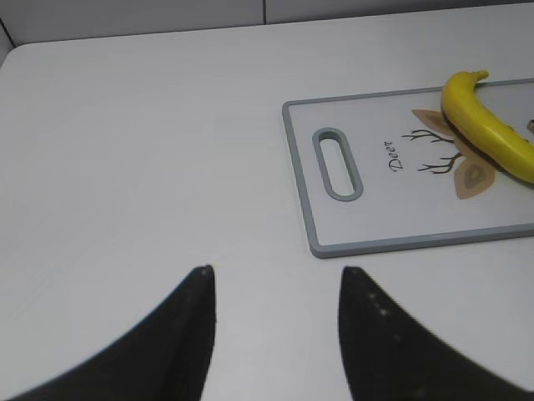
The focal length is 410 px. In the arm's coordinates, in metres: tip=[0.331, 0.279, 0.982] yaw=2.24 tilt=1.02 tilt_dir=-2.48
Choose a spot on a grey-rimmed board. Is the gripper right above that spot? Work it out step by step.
Grey-rimmed board: at (427, 192)
Where the gripper would land: below the image
Gap right in the image ≈ 0.162 m
Gap up in the image ≈ 0.212 m
Image right, in the arm's axes = (cos(yaw), sin(yaw)) = (cos(2.24), sin(2.24)) = (-0.620, 0.784)
Image up, in the arm's axes = (-sin(yaw), cos(yaw)) = (-0.784, -0.620)
Move = gap right × image right + gap up × image up = 0.162 × (-0.620, 0.784) + 0.212 × (-0.784, -0.620) = (-0.267, -0.004) m
New position = tip + move = (0.331, 0.279) + (-0.267, -0.004) = (0.064, 0.275) m
Length of the move = √((-0.267)² + (-0.004)²) = 0.267 m
Lined up (within 0.02 m)? 0.267 ≥ 0.02, so no
